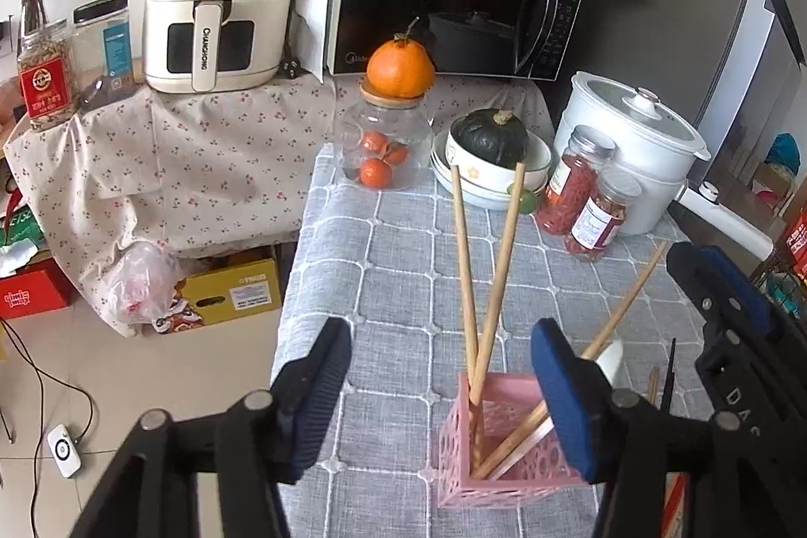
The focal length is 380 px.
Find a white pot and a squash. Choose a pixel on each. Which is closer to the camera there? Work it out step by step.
White pot: pixel (658, 145), depth ≈ 41.9 cm
Squash: pixel (491, 134), depth ≈ 47.7 cm
Compare the depths: 41.9 < 47.7
Closer: white pot
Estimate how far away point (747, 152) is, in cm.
76.9
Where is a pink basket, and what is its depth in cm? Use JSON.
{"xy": [512, 397], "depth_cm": 22.8}
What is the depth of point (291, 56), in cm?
52.1
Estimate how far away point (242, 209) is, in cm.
55.5
